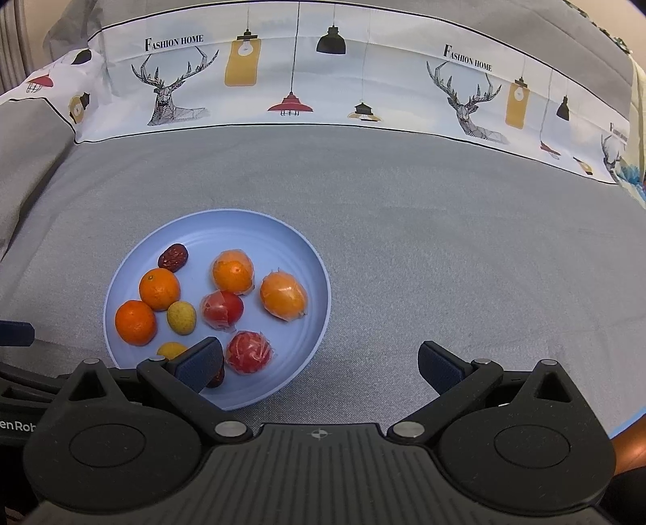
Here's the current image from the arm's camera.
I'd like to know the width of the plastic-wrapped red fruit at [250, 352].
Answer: It's about 3.2 cm across.
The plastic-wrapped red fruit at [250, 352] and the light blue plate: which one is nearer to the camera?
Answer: That's the plastic-wrapped red fruit.
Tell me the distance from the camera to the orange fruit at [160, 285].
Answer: The depth is 23.3 cm.
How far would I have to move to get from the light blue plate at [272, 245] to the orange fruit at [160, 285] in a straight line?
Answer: That's roughly 11.5 cm.
